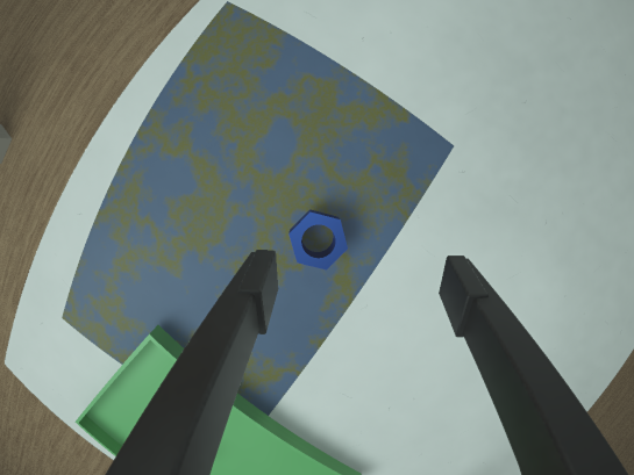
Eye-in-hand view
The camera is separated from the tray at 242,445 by twenty-nine centimetres.
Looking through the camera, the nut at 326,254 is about twenty-five centimetres away.
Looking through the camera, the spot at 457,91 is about twenty-four centimetres away.
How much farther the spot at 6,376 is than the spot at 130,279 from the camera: ninety-four centimetres.
